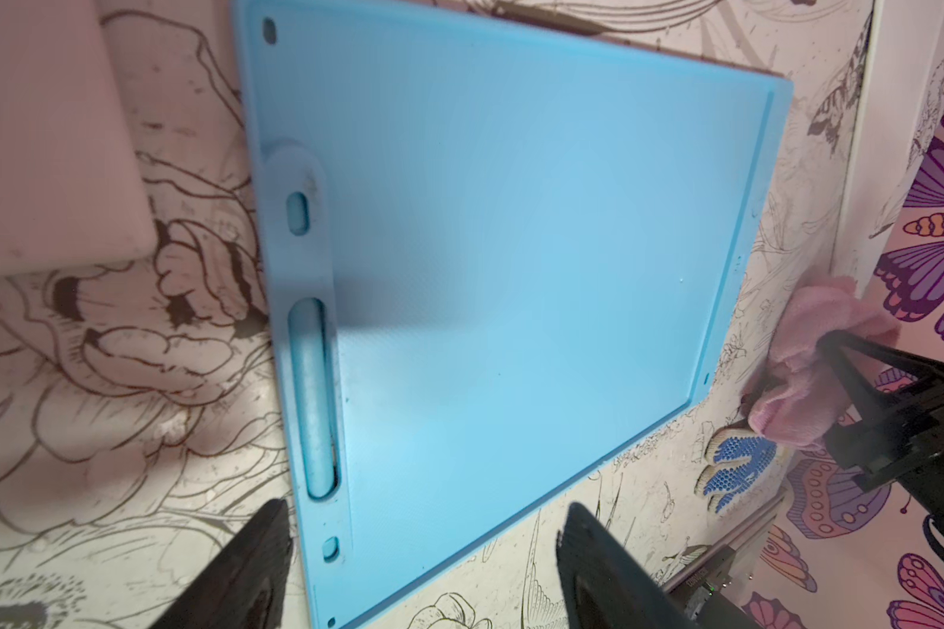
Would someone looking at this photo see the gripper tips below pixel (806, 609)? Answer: no
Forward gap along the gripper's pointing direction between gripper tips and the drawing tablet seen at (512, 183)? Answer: 0.071 m
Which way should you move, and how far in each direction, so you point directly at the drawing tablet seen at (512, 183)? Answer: right: 0.028 m and up: 0.060 m
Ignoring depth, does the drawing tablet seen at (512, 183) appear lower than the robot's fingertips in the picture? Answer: no
